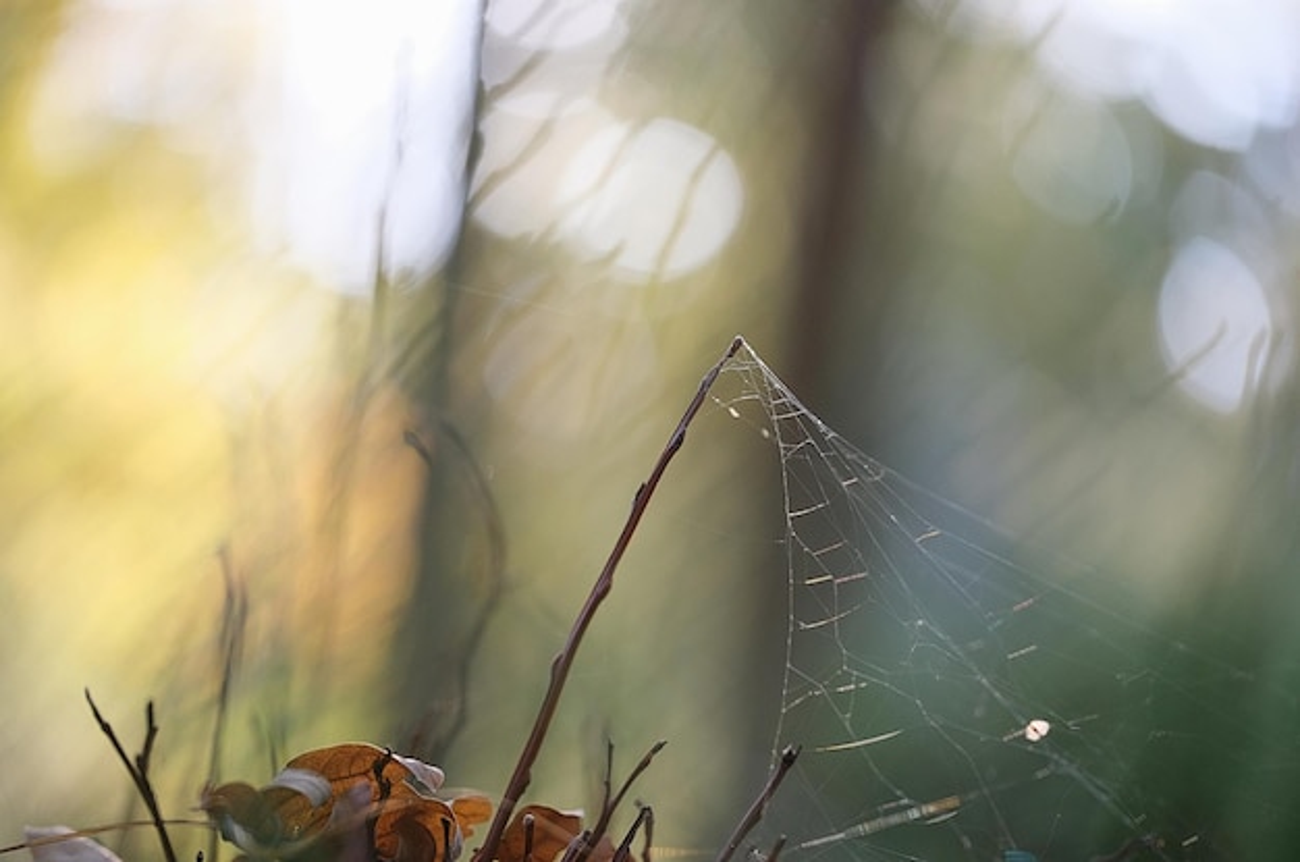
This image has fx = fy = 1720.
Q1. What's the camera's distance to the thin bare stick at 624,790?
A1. 48.0 cm.

